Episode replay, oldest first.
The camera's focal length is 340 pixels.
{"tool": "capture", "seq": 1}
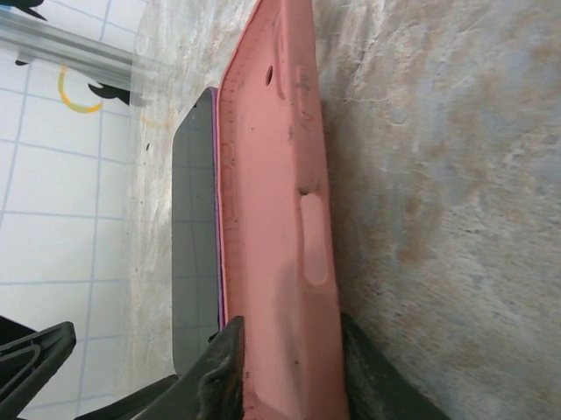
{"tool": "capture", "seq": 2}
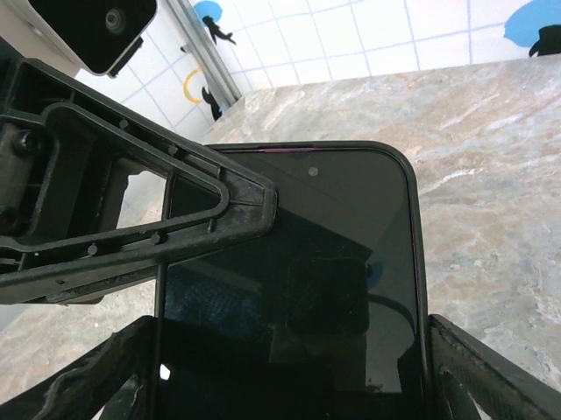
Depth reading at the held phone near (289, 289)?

0.094 m.

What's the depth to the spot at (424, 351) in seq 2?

0.087 m.

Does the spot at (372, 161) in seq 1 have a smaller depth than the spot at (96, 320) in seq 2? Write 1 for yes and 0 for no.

1

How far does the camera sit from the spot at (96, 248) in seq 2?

0.086 m.

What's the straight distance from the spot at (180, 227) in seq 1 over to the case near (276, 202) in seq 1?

0.109 m.

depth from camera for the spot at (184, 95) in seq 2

0.699 m.

